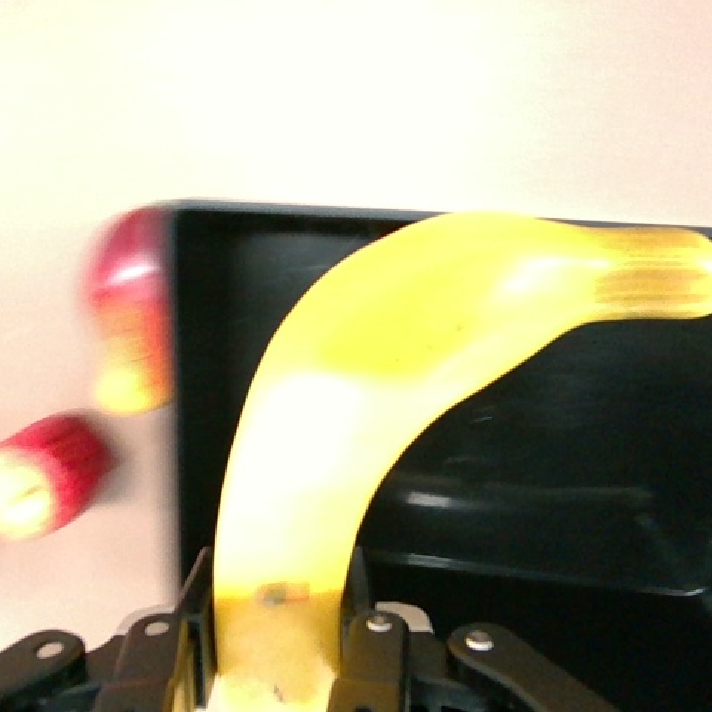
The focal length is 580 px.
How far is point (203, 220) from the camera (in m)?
0.272
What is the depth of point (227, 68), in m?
0.310
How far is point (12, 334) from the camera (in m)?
0.378
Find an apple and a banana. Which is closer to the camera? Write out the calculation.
Apple: pixel (34, 482), depth ≈ 33.9 cm
Banana: pixel (429, 312), depth ≈ 11.2 cm
Depths: 11.2 < 33.9
Answer: banana
